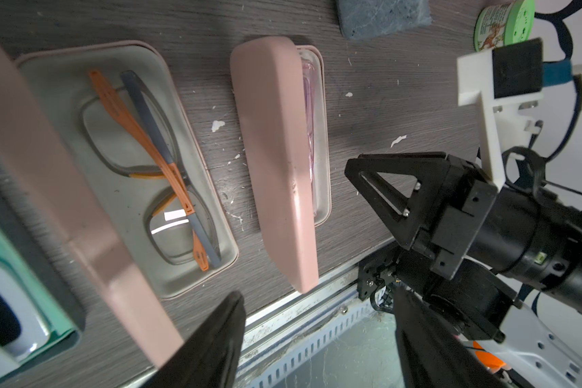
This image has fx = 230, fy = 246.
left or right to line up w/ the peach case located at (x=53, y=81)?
Left
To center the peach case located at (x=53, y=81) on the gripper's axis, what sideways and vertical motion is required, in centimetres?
Left: 14.1 centimetres, up: 7.5 centimetres
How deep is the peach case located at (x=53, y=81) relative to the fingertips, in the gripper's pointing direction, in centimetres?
~6.9 centimetres
